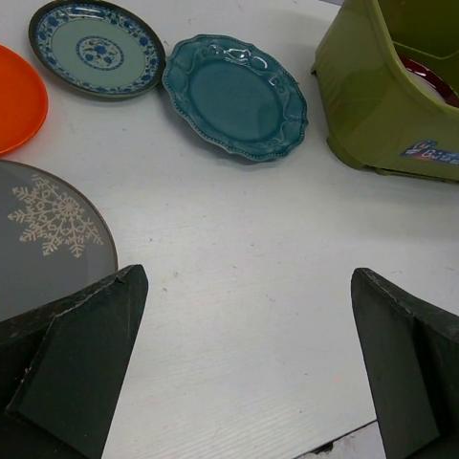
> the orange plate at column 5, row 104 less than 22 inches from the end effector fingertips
Yes
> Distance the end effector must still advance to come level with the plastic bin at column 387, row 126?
Roughly 12.6 inches
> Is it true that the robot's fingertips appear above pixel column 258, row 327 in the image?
Yes
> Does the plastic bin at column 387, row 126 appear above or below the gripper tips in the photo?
Above
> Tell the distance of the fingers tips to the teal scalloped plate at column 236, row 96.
Roughly 16.5 inches
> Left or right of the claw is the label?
Right
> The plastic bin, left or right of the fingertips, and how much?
6.4 inches to the right
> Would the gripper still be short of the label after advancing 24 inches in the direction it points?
No
